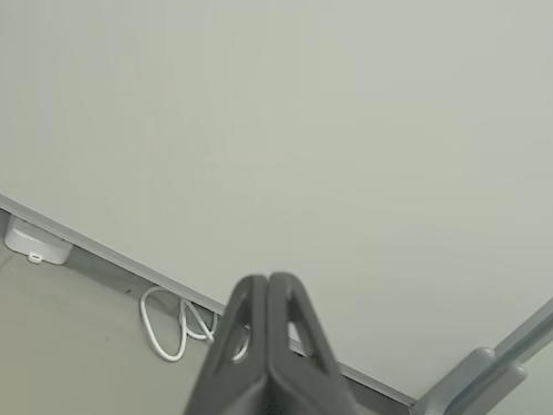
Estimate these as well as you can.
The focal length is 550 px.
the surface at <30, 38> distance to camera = 667 millimetres
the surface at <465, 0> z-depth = 647 millimetres
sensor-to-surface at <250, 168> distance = 745 millimetres
